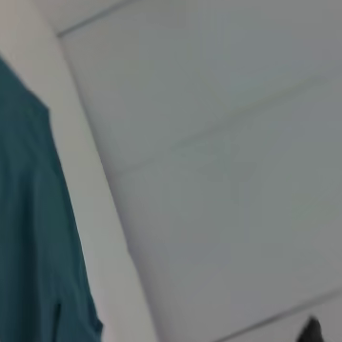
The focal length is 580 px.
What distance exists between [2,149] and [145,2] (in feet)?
2.683

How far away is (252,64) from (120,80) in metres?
0.291

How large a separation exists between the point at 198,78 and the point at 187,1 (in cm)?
20.6

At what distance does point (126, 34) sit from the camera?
1.324 metres

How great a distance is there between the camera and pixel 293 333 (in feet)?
3.191

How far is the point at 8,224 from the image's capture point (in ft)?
1.771

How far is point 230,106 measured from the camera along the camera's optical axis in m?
1.184

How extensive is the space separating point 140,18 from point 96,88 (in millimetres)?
193

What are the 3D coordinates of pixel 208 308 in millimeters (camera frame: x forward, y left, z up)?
(1029, -66, -244)

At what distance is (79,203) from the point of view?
0.852 m

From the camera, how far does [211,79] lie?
4.005 feet

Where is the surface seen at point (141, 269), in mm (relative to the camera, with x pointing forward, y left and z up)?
(1088, 55, -184)

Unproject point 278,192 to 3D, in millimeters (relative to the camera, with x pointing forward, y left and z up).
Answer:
(1082, -200, -41)

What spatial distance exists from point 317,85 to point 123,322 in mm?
621

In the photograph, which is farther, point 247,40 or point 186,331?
point 247,40

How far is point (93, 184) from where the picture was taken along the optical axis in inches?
39.58

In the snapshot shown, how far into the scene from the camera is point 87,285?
0.689 meters

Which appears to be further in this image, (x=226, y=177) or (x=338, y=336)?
(x=226, y=177)

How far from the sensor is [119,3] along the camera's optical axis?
1345 mm

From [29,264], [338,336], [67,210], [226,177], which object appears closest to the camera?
[29,264]

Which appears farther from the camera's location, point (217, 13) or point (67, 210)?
point (217, 13)

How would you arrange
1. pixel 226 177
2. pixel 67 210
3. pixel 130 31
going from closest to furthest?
pixel 67 210
pixel 226 177
pixel 130 31

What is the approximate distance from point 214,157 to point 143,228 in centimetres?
19.8
